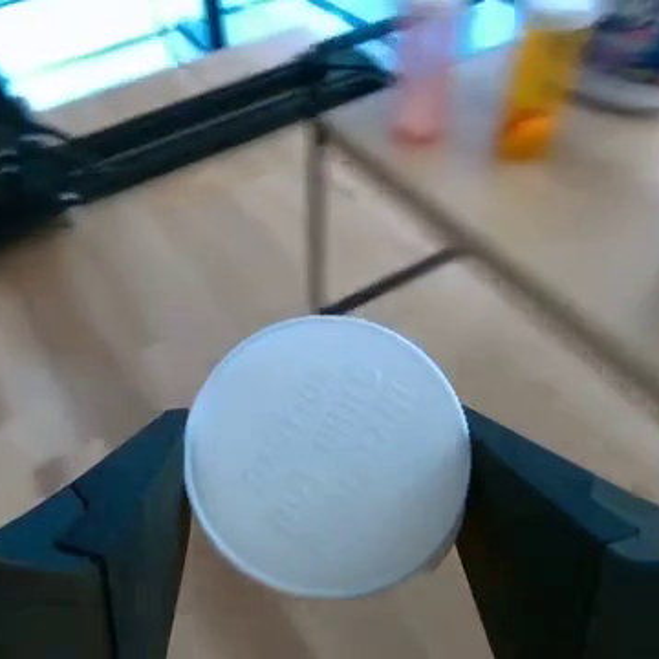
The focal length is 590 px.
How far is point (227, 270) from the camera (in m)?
0.43
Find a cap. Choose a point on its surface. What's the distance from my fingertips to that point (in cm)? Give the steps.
Where the fingertips would meet: pixel (320, 429), depth ≈ 10.9 cm
Cap: pixel (330, 442), depth ≈ 9.1 cm
Forward = object depth - fingertip depth = 9.1 - 10.9 = -1.8 cm
Right of the fingertips ≈ 0.0 cm
Down from the fingertips ≈ -0.1 cm
Total distance = √(forward² + right² + down²) = √((-1.8)² + 0.0² + (-0.1)²) = 1.8 cm
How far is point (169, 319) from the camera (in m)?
0.41
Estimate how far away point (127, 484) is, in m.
0.07
